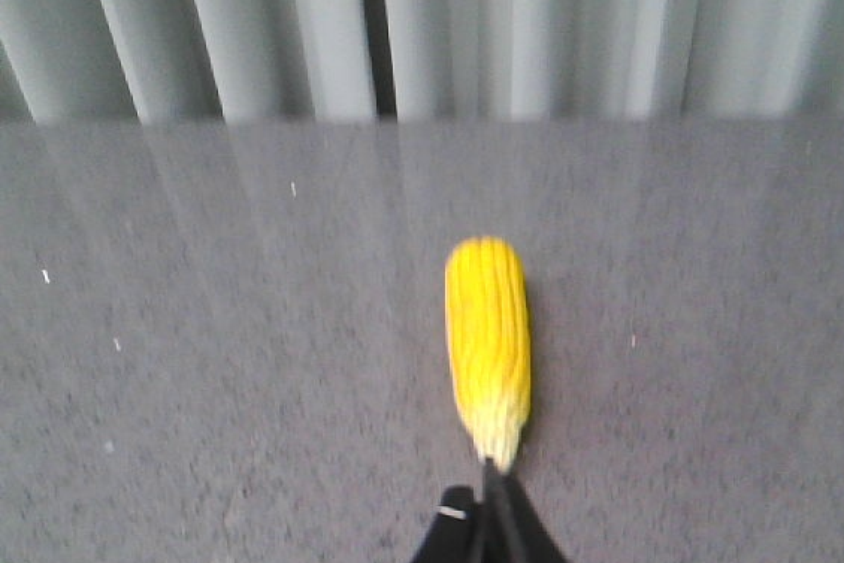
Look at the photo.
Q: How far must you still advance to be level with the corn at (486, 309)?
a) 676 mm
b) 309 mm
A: b
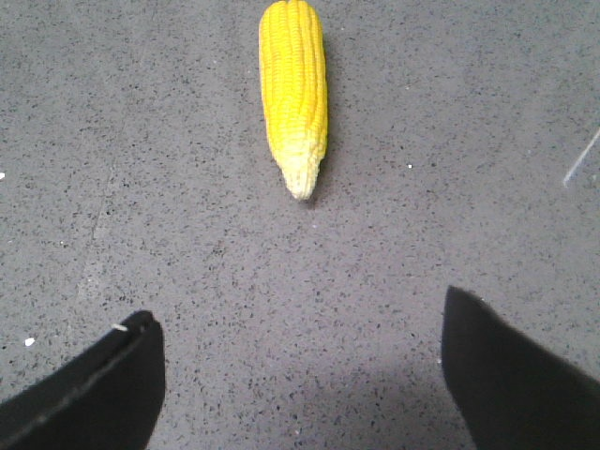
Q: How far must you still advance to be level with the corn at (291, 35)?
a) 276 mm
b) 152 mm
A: a
